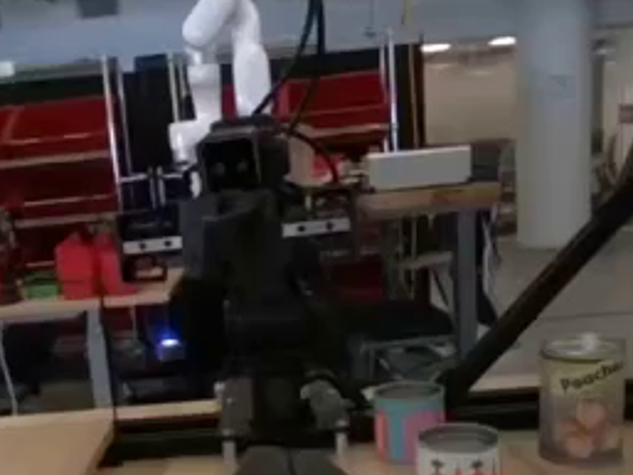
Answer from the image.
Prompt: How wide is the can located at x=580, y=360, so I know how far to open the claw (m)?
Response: About 0.066 m.

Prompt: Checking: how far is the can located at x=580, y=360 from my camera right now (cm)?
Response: About 64.6 cm.

